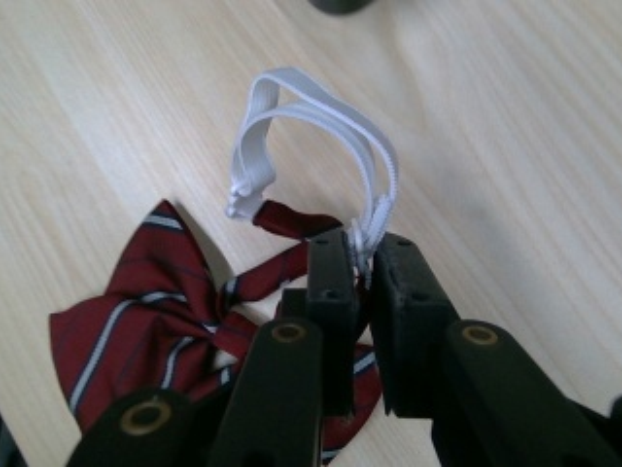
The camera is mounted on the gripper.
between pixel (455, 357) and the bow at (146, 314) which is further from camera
The more distant is the bow at (146, 314).
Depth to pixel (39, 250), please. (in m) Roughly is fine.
The depth is 0.20 m.
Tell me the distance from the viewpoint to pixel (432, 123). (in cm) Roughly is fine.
18 cm or so.
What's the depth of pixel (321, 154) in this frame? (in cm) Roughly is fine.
Approximately 19 cm.
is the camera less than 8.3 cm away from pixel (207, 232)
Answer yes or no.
no
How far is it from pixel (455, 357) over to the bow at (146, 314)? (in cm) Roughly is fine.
Around 15 cm.
